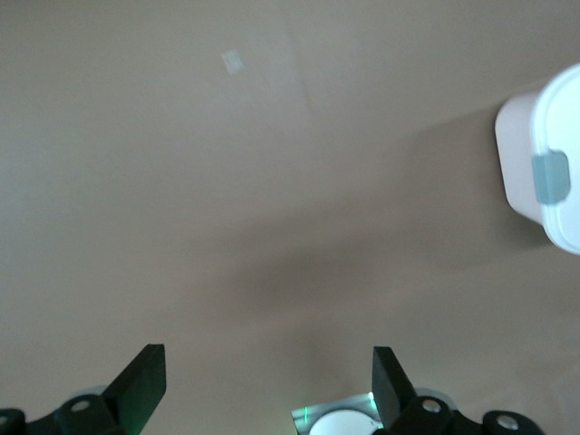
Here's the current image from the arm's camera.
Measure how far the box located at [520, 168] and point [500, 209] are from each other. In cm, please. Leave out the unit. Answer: 11.1
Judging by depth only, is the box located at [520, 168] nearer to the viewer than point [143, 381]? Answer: no
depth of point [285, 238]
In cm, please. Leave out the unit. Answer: 59.5
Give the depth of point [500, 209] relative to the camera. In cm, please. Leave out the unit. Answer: 58.1
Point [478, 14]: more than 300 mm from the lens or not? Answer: yes
